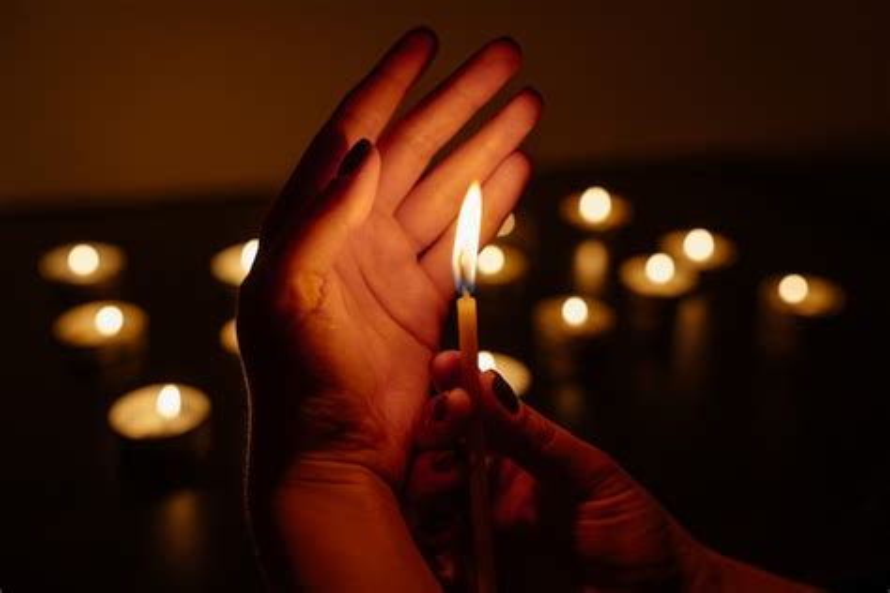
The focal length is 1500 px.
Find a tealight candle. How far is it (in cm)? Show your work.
Location: (162, 423)
Endpoints: (109, 419), (207, 426)
Apparent size = √((207 − 109)² + (426 − 419)²) = 98 px
Physical size ≈ 3.8 cm
Depth = focal length × physical size / apparent size = 1500 × 3.8 / 98 = 58.2 cm
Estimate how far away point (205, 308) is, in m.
0.677
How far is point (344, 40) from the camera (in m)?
0.757
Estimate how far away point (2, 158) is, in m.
0.748
